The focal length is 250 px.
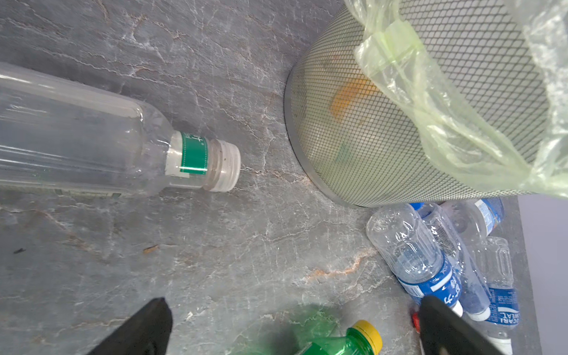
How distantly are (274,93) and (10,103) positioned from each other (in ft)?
0.705

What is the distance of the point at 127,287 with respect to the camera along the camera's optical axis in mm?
185

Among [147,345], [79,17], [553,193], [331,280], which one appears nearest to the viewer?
[147,345]

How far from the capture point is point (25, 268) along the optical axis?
0.526 feet

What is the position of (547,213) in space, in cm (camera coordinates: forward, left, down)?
(62.6, -67.5, 8.6)

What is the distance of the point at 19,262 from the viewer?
159mm

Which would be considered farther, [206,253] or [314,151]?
[314,151]

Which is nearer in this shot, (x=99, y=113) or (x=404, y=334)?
(x=99, y=113)

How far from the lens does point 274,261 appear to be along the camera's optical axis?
0.819ft

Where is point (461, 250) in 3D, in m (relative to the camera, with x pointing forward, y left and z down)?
(0.343, -0.245, 0.093)

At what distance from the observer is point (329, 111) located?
23.4 centimetres

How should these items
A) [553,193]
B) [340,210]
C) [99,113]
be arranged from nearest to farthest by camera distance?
[553,193] → [99,113] → [340,210]

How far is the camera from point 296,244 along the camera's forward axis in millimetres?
267

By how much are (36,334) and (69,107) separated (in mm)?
130

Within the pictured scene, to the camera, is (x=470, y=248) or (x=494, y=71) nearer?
(x=494, y=71)

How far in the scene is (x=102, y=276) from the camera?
7.04 inches

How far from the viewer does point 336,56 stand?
21.8cm

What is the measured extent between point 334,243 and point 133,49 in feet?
0.891

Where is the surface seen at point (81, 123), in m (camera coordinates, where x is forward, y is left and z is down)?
(0.144, 0.115, -0.029)

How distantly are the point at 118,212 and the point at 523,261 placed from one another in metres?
0.837

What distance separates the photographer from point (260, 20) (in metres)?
0.302

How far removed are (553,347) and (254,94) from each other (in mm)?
809

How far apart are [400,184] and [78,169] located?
23.5cm
